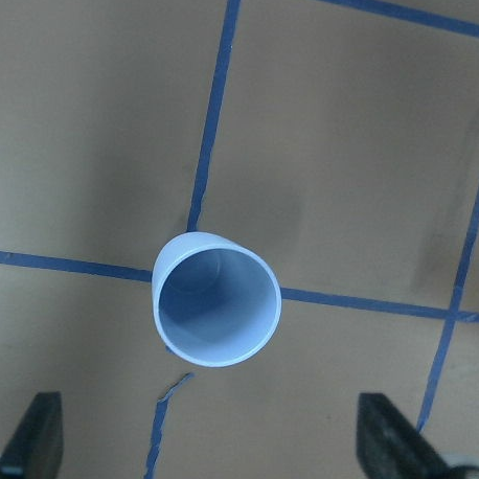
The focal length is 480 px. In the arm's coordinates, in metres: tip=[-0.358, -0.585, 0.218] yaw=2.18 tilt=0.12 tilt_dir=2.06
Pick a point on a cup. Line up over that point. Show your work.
Cup: at (214, 291)
Where the gripper would land: (150, 265)
Gap right in the picture ≈ 0.051 m
Gap up in the picture ≈ -0.022 m
Picture right, in the arm's axes = (cos(yaw), sin(yaw)) = (cos(2.18), sin(2.18)) = (-0.572, 0.820)
Picture up, in the arm's axes = (-sin(yaw), cos(yaw)) = (-0.820, -0.572)
Move = gap right × picture right + gap up × picture up = 0.051 × (-0.572, 0.820) + (-0.022) × (-0.820, -0.572) = (-0.011, 0.054) m
Goal = tip + move = (-0.358, -0.585) + (-0.011, 0.054) = (-0.369, -0.531) m
Length of the move = √((-0.011)² + 0.054²) = 0.055 m
Already lined up (within 0.02 m)? 0.055 ≥ 0.02, so no
